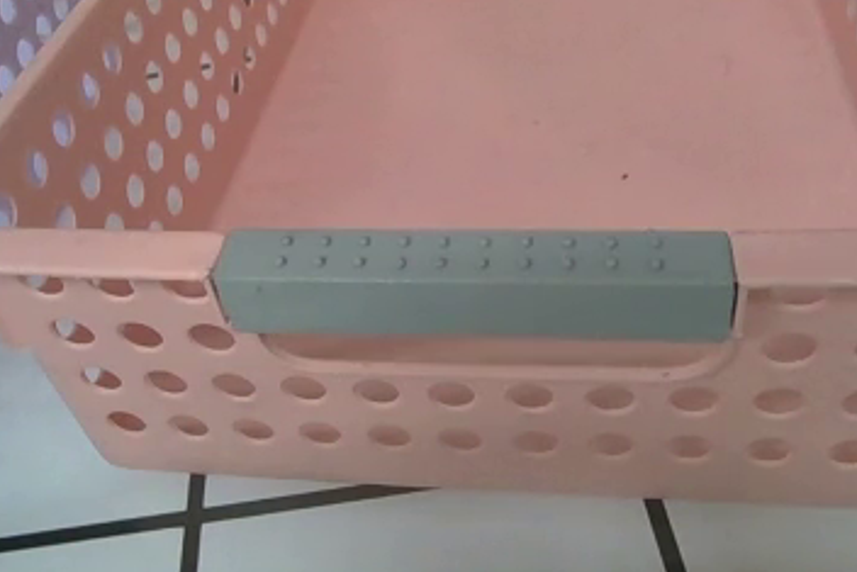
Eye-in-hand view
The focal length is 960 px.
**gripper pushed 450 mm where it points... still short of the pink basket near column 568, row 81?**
no

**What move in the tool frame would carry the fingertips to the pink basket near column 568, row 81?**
right by 54 mm, down by 39 mm, forward by 234 mm

